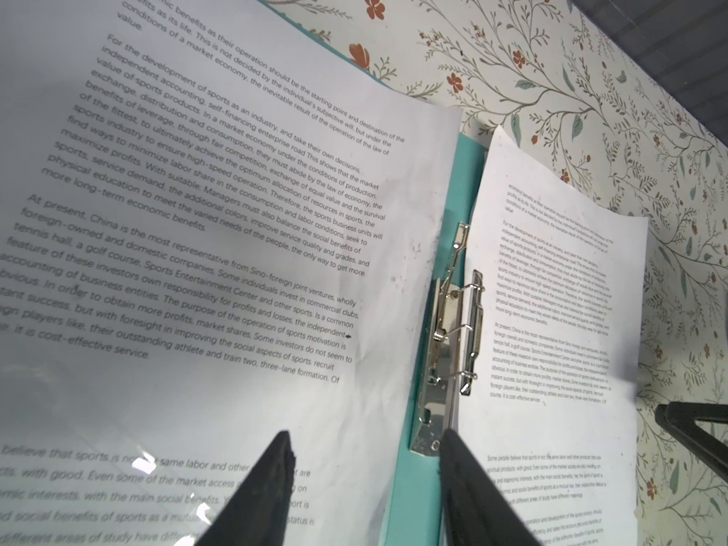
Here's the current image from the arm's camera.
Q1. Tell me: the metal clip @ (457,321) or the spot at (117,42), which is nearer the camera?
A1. The spot at (117,42)

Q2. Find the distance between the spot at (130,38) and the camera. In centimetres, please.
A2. 13.8 centimetres

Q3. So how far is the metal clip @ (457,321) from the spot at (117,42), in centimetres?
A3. 22.2 centimetres

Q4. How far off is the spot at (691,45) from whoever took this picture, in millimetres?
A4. 401 millimetres

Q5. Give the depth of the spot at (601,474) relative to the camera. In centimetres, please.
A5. 25.6 centimetres

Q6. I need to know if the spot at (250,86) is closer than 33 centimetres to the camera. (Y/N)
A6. Y

